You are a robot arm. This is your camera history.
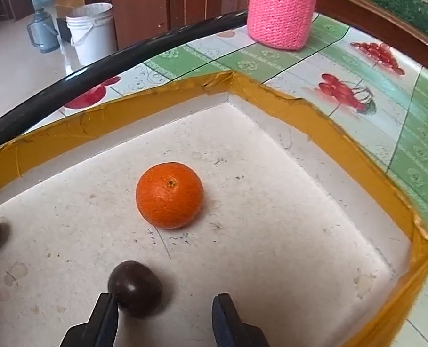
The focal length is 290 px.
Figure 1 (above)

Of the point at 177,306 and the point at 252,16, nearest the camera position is the point at 177,306.
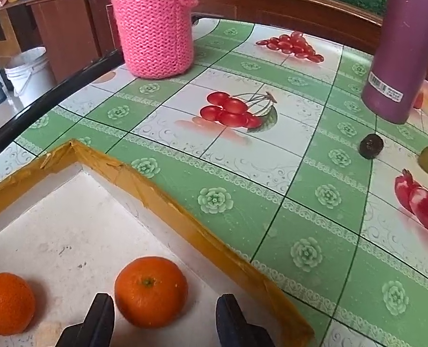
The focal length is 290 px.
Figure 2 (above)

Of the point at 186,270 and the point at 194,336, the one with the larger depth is the point at 186,270.
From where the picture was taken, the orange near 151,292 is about 116 millimetres away.
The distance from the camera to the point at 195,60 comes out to 338 millimetres.
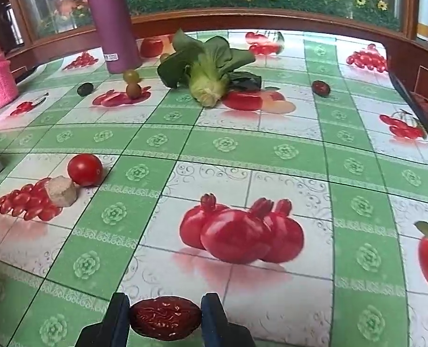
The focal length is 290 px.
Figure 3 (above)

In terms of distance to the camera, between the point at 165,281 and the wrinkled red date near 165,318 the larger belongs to the point at 165,281.
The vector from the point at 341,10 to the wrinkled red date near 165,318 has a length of 1316 millimetres.
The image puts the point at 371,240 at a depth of 188 millimetres.
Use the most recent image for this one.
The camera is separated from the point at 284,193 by 226 millimetres.
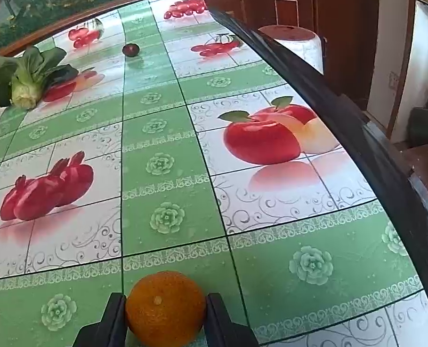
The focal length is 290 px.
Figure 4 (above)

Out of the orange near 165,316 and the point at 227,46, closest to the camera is the orange near 165,316.
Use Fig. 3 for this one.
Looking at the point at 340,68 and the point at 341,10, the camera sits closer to the point at 340,68.
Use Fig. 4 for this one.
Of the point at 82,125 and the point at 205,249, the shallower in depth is the point at 205,249.
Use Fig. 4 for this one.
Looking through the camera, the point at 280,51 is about 311 millimetres away.
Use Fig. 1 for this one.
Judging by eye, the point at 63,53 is 1829 millimetres from the camera.
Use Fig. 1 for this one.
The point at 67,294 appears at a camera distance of 124 millimetres.
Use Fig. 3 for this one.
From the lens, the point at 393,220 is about 202 millimetres away.
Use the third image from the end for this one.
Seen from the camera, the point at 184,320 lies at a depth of 132 millimetres.
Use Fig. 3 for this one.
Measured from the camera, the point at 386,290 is 157 millimetres away.
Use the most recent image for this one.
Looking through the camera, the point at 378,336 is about 102 millimetres away.
